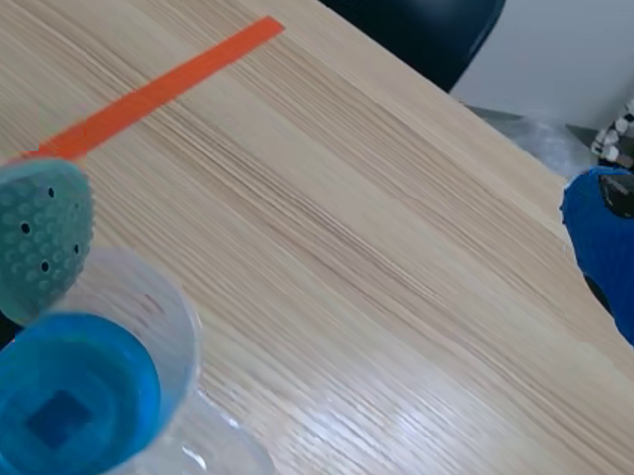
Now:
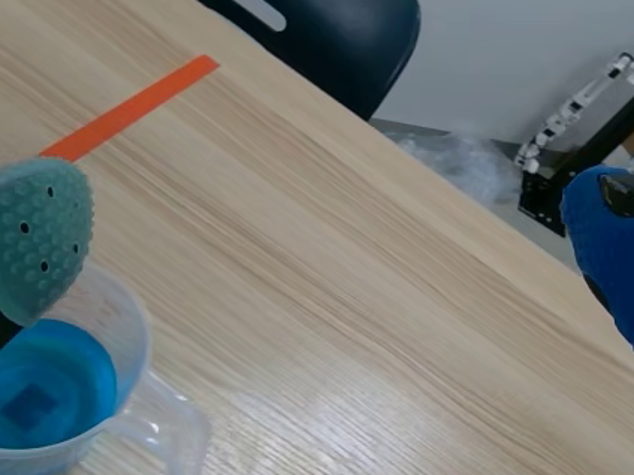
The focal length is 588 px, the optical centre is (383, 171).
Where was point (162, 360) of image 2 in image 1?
[217, 365]
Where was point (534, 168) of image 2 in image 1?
[613, 155]
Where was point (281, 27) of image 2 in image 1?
out of view
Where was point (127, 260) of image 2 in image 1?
[179, 245]
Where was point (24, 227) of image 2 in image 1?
on the gripper
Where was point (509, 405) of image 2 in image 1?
[623, 430]
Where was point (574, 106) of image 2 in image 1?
out of view
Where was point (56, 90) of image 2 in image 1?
[105, 52]
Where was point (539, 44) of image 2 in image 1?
[622, 21]
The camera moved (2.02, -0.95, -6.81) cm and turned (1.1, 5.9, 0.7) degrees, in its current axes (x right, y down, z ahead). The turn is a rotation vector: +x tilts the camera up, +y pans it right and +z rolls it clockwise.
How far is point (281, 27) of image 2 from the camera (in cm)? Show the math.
In image 1: out of view, so can't triangulate
Estimated depth ≈ 71.9 cm
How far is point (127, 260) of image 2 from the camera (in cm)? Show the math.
In image 1: (179, 245)
Lens distortion: small
With the camera's turn undone = (179, 245) rotated by (-1.1, -5.9, -0.7) degrees = (109, 263)
Disparity in x = 109 − 127 = -18 px
Pixels from centre = 109 − 383 = -274 px
Depth = (focal length × move right − pixels from centre × move ahead) / disparity = (588 × 2.02 − (-274) × (-6.81)) / (-18) = (1187.76 − 1865.94) / (-18) = -678.18 / (-18) = 37.7 cm
